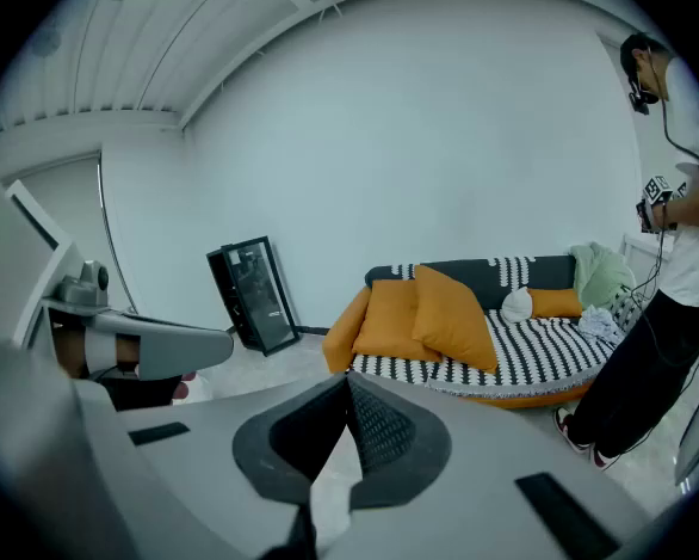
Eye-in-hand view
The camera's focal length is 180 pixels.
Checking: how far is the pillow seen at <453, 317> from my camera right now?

It's 0.628 m away.

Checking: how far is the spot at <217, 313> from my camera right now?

It's 2.008 m away.

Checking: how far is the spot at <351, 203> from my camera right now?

It's 1.149 m away.

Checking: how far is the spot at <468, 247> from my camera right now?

It's 0.982 m away.

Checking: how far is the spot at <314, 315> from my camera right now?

It's 1.647 m away.

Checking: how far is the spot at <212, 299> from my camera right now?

It's 1.951 m away.

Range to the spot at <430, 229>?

Estimated at 1.032 m.

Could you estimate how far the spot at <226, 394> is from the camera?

Roughly 1.172 m.

